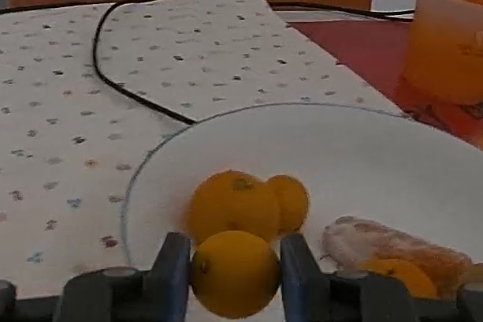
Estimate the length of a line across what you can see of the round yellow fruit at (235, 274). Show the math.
True size ≈ 2.1 cm
Edge pixels: (235, 230), (235, 318)
Size in pixels = 318 − 230 = 88 px
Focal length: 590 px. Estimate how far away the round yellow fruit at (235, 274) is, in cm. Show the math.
Distance from the camera = focal length × true size ÷ size in pixels = 590 × 2.1 ÷ 88 = 14.1 cm
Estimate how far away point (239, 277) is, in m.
0.132
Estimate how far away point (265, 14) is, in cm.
55.0
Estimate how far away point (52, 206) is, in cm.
27.2
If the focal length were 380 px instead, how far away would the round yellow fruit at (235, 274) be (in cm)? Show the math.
Distance from the camera = focal length × true size ÷ size in pixels = 380 × 2.1 ÷ 88 = 9.1 cm
